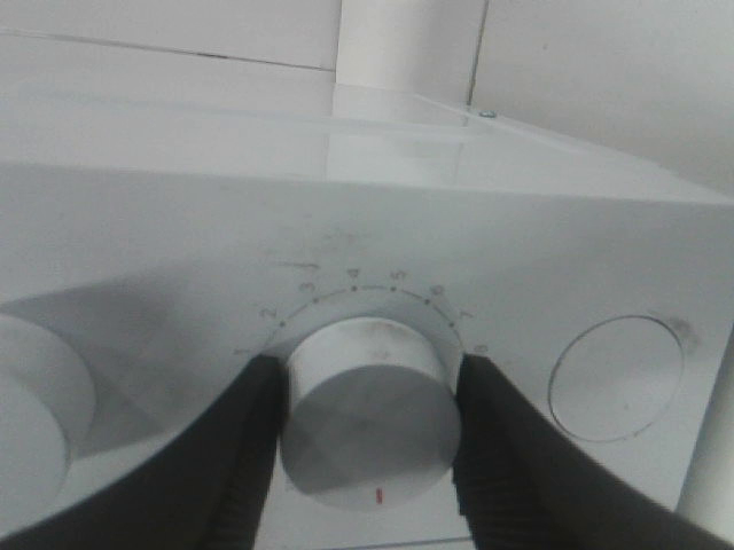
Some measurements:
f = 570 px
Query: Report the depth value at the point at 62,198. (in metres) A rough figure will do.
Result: 0.10 metres, roughly.
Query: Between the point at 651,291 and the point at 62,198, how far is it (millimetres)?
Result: Around 125 millimetres, point to point.
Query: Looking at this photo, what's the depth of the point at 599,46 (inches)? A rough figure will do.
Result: About 9 inches from the camera.
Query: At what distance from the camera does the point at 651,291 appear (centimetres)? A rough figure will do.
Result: The point at 651,291 sits about 13 centimetres away.
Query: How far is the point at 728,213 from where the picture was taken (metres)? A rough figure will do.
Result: Looks like 0.13 metres.
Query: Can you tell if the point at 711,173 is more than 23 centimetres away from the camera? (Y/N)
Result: N
